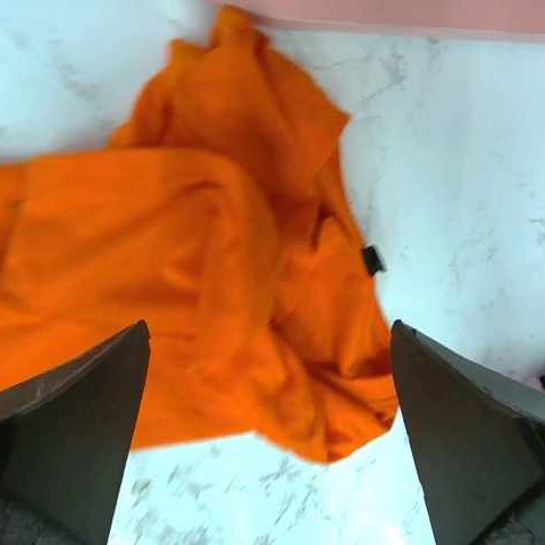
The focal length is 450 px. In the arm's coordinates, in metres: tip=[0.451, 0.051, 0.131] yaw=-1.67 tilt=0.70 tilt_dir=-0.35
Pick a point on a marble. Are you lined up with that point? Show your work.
Marble: pixel (486, 158)
Where the gripper would land if lowered straight down: (243, 295)
Error right in the picture ≈ 0.164 m
Error up in the picture ≈ 0.067 m
Picture right, in the arm's axes = (cos(yaw), sin(yaw)) = (cos(-1.67), sin(-1.67)) = (-0.099, -0.995)
Picture up, in the arm's axes = (-sin(yaw), cos(yaw)) = (0.995, -0.099)
Move = error right * picture right + error up * picture up = 0.164 * (-0.099, -0.995) + 0.067 * (0.995, -0.099) = (0.050, -0.170) m
Target = tip + move = (0.451, 0.051) + (0.050, -0.170) = (0.501, -0.119) m
Distance to move = sqrt(0.050^2 + (-0.170)^2) = 0.177 m
Lined up (within 0.02 m)? 0.177 >= 0.02, so no
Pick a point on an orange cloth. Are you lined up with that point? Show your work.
Orange cloth: pixel (209, 227)
Where the gripper would land if lowered straight down: (243, 295)
Error right in the picture ≈ -0.012 m
Error up in the picture ≈ 0.029 m
Picture right, in the arm's axes = (cos(yaw), sin(yaw)) = (cos(-1.67), sin(-1.67)) = (-0.099, -0.995)
Picture up, in the arm's axes = (-sin(yaw), cos(yaw)) = (0.995, -0.099)
Move = error right * picture right + error up * picture up = -0.012 * (-0.099, -0.995) + 0.029 * (0.995, -0.099) = (0.030, 0.009) m
Target = tip + move = (0.451, 0.051) + (0.030, 0.009) = (0.481, 0.060) m
Distance to move = sqrt(0.030^2 + 0.009^2) = 0.031 m
Lined up (within 0.02 m)? 0.031 >= 0.02, so no
